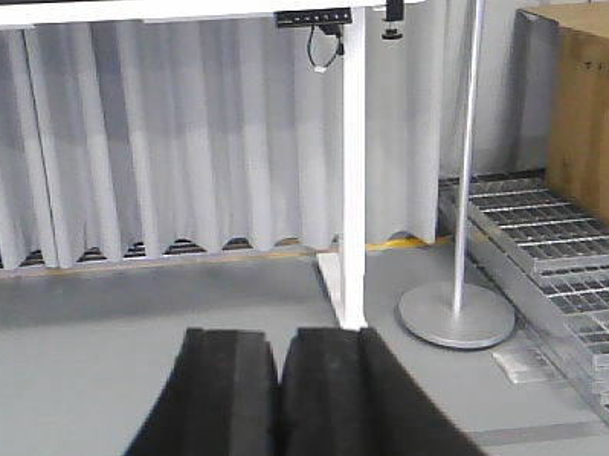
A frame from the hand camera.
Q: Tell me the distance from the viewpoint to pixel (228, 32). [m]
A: It's roughly 1.918m from the lens.
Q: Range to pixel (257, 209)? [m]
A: I'd say 2.124m.
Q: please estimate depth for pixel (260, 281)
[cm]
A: Depth: 206.0cm.
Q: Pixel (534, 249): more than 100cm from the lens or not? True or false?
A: true
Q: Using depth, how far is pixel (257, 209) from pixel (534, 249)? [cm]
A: Close to 75.6cm.
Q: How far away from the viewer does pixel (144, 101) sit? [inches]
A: Around 76.7in.
